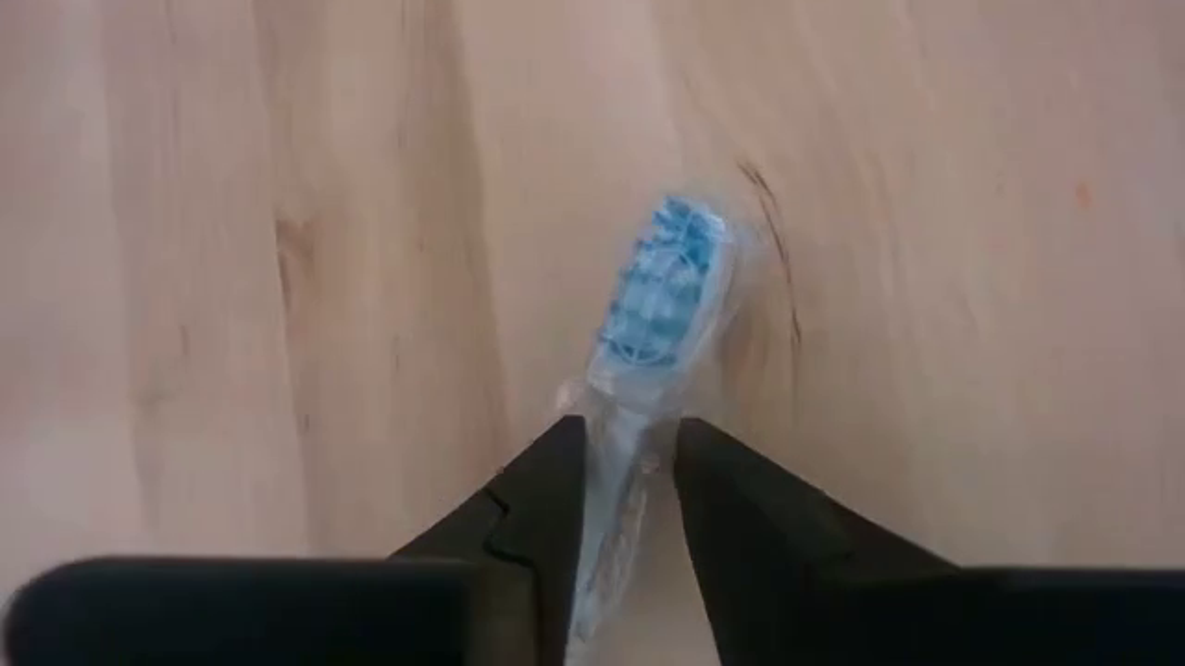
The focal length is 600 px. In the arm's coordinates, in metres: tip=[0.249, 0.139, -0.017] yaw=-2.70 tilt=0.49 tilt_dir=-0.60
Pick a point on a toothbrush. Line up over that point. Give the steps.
Toothbrush: pixel (652, 304)
Spot straight below the gripper: (645, 438)
Gap right in the image ≈ 0.004 m
Gap up in the image ≈ 0.022 m
Image right, in the arm's axes = (cos(yaw), sin(yaw)) = (cos(-2.70), sin(-2.70)) = (-0.904, -0.427)
Image up, in the arm's axes = (-sin(yaw), cos(yaw)) = (0.427, -0.904)
Move = gap right * image right + gap up * image up = 0.004 * (-0.904, -0.427) + 0.022 * (0.427, -0.904) = (0.006, -0.022) m
Target = tip + move = (0.249, 0.139) + (0.006, -0.022) = (0.255, 0.117) m
Length of the move = sqrt(0.006^2 + (-0.022)^2) = 0.023 m
Lined up already (within 0.02 m)? 0.023 >= 0.02, so no
